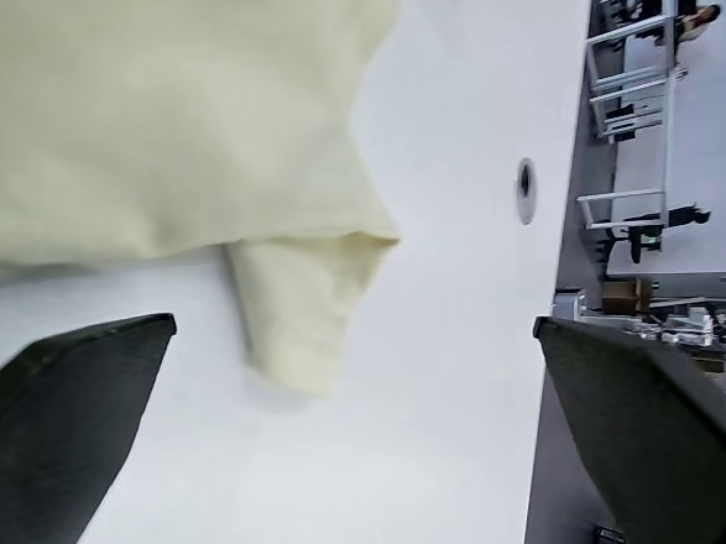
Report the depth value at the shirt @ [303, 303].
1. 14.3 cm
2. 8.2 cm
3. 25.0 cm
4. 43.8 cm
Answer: 1
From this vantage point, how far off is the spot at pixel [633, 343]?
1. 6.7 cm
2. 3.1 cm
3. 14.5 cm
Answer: 1
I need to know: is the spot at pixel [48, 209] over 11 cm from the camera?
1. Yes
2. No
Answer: 2
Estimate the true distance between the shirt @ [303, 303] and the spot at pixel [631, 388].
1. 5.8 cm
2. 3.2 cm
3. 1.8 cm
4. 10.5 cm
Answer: 4
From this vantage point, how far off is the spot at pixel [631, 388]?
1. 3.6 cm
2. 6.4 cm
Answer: 2
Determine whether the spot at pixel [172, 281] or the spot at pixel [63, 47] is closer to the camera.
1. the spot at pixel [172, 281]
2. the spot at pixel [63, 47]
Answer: 2
